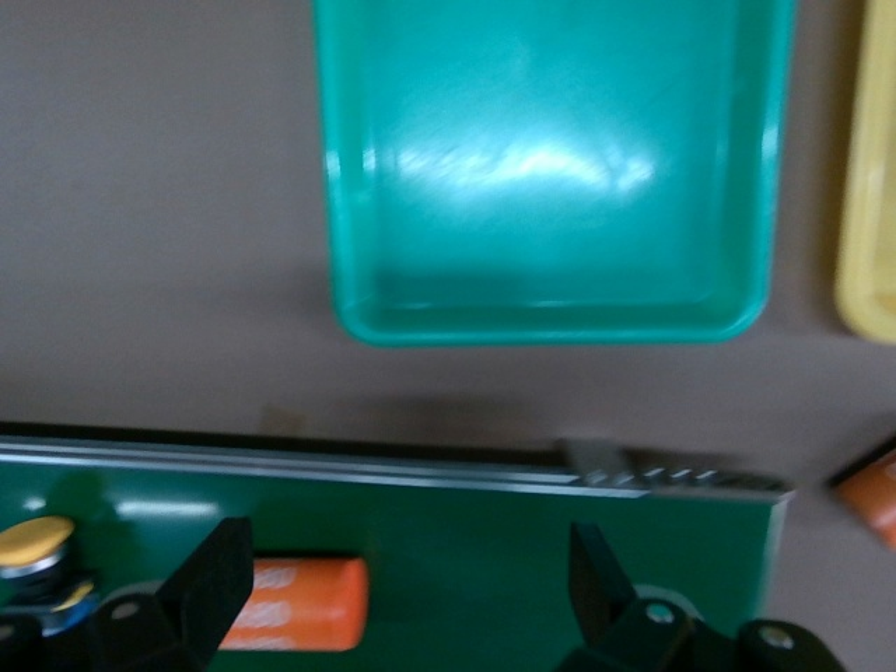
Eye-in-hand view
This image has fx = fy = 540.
Input: Roughly where is the yellow button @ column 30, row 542 relative to the camera, in mm? Use x forward, y left, z up for the axes and give x, y, z.
Output: (300, 236, -114)
